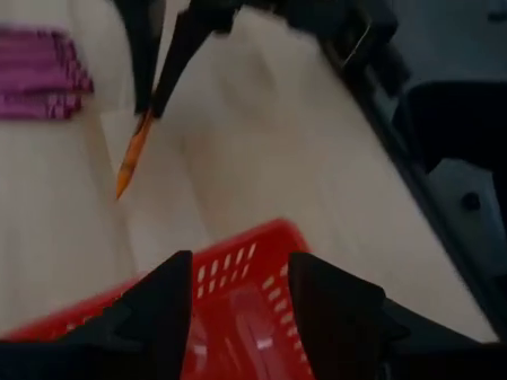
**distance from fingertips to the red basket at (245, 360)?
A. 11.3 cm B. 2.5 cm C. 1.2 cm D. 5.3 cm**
A.

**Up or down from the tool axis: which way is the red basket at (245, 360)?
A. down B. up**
A.

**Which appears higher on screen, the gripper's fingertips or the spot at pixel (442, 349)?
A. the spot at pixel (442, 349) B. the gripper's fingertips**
B.

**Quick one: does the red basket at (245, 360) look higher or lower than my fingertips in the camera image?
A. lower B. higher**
A.

